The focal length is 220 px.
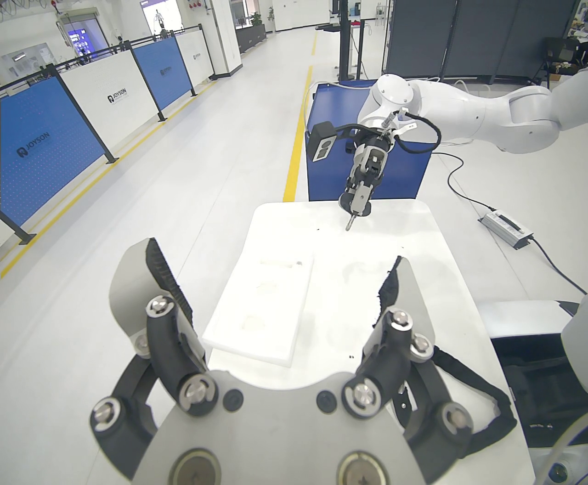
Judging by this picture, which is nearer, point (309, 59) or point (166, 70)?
point (166, 70)

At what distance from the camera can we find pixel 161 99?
149.34 inches

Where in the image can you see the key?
(350,224)

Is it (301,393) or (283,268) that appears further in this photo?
(283,268)

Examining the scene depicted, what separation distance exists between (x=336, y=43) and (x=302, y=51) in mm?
859

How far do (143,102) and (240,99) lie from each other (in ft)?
5.380

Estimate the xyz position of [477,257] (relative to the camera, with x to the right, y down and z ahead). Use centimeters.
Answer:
(115.8, 6.0, 124.7)

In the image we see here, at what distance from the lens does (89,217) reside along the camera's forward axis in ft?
6.802

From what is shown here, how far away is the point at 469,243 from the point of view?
1.322 m

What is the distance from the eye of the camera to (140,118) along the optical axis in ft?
11.049

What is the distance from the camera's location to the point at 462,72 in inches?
122.95

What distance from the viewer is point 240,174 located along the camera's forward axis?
219.2cm

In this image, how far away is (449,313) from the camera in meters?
0.483

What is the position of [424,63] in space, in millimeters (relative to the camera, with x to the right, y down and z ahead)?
(2193, -2828, 3154)

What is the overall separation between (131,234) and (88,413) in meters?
1.279

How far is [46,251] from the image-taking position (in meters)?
1.832

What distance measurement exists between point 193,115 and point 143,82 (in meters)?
0.853

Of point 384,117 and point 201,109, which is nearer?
point 384,117
